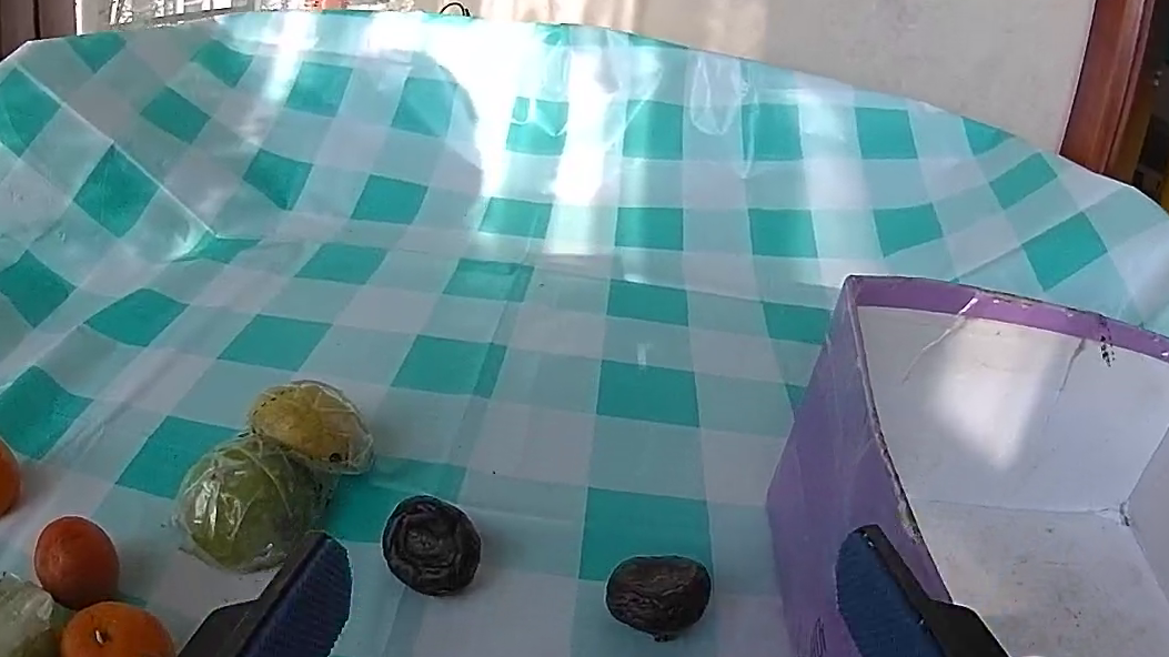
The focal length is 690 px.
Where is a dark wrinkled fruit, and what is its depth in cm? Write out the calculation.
Position in the image: (429, 541)
Opposite edges: (385, 527), (478, 566)
Apparent span = √((478 − 385)² + (566 − 527)²) = 101 px
Physical span ≈ 3.9 cm
Depth = focal length × physical span / apparent span = 690 × 3.9 / 101 = 26.6 cm
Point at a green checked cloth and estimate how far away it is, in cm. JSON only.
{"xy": [565, 255], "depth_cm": 53.5}
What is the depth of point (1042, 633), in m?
0.252
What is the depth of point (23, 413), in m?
0.282
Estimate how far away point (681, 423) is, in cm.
36.9
